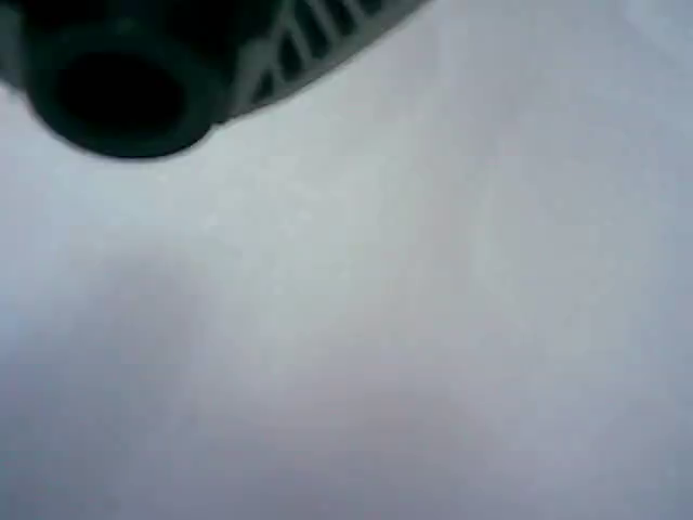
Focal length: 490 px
1. Do you think point (154, 249) or point (659, 133) is closer to the camera?
Point (659, 133)
2. At what distance from the camera does point (654, 128) appear? Round it.
16 centimeters
3. What's the distance from my viewpoint to point (300, 194)? Round it.
17 centimeters
4. what is distance of point (687, 187) to the camera
Round it.
17 centimeters
5. How far from the camera would you say point (311, 99) is? Round it.
16 centimeters
